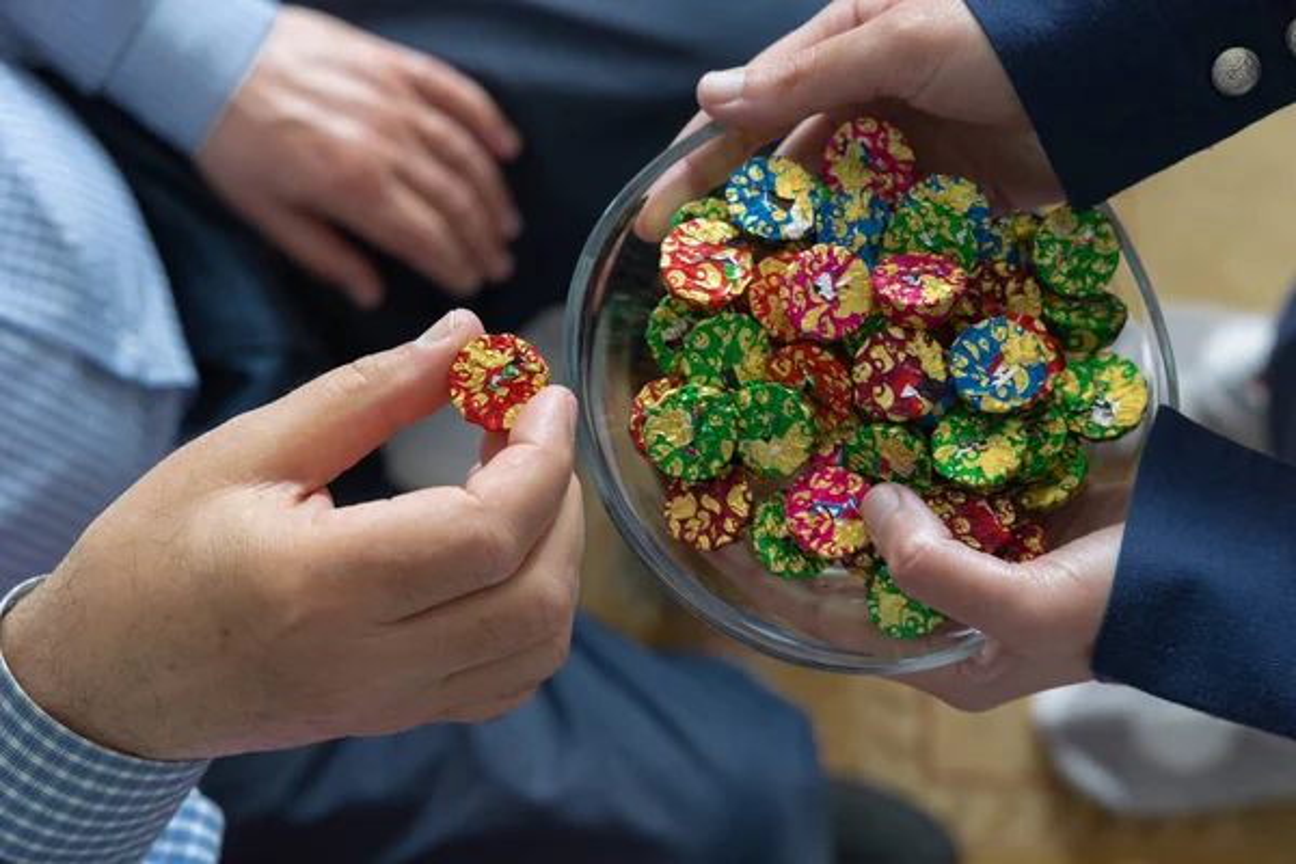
Q: how much further is the spot at (x=346, y=189) than the glass bowl near (x=735, y=571) from the cam
A: 1.9in B: 6.2in C: 3.4in D: 1.1in
A: C
Q: What depth would a depth sensor at the camera report for the spot at (x=163, y=39)?
A: 41.8in B: 24.6in
A: B
Q: distance from camera to the pile of wrapped candy?
A: 56.6in B: 21.6in C: 35.0in D: 91.7in
A: B
Q: Please compare the spot at (x=824, y=61) and the spot at (x=653, y=39) and say which is nearer to the camera.
A: the spot at (x=653, y=39) B: the spot at (x=824, y=61)
A: B
